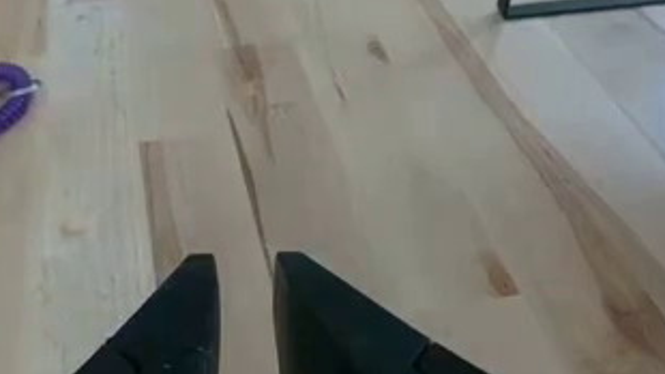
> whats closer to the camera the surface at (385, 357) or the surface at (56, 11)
The surface at (385, 357).
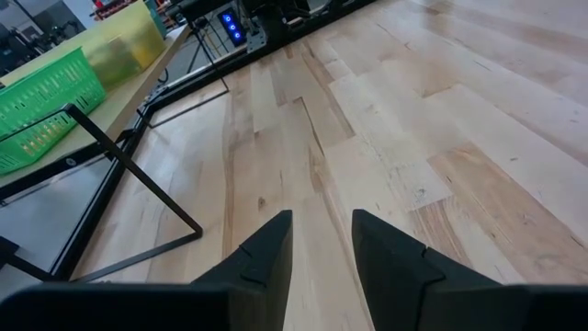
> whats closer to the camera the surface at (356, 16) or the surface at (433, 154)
The surface at (433, 154).
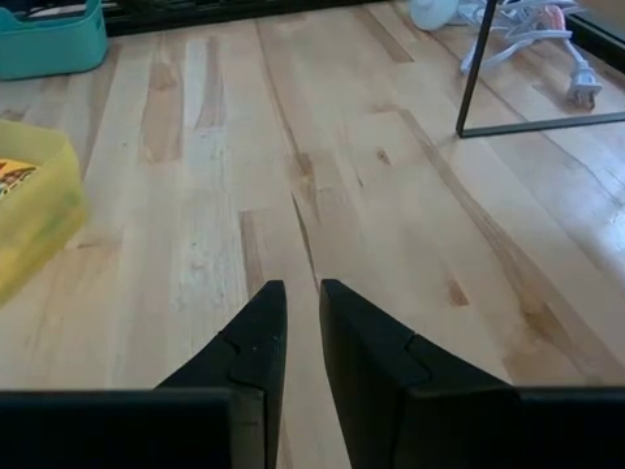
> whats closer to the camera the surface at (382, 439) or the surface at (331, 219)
The surface at (382, 439).
